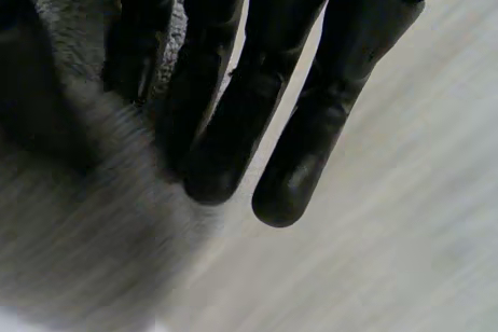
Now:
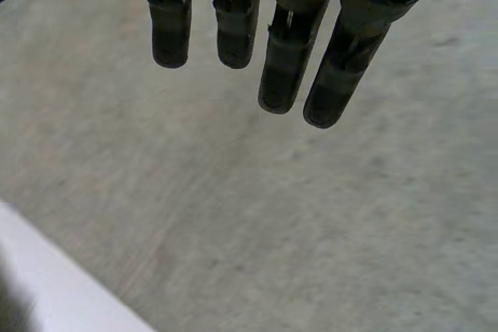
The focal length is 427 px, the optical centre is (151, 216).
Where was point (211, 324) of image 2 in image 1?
out of view
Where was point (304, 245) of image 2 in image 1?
[355, 318]
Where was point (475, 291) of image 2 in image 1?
out of view
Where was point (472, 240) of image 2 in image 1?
out of view
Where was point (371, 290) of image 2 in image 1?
out of view
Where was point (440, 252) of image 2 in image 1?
out of view
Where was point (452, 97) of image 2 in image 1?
out of view
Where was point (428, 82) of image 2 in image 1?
out of view
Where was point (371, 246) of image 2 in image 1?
out of view
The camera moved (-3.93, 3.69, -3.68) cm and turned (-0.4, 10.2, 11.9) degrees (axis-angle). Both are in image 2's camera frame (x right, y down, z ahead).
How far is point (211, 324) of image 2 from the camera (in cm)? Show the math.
In image 1: out of view, so can't triangulate
Depth ≈ 65.9 cm
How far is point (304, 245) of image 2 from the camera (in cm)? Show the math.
In image 1: (355, 318)
Lens distortion: small
Without the rotation = (355, 318) rotated by (0.4, -10.2, -11.9) degrees = (283, 274)
Shift in y = 274 - 245 = 29 px
Pixels from centre = 274 - 216 = 58 px
Depth = (focal length · move down - pixels from centre · move ahead) / shift = (427 · 3.69 - 58 · (-3.68)) / 29 = (1575.63 - (-213.44)) / 29 = 1789.07 / 29 = 61.7 cm
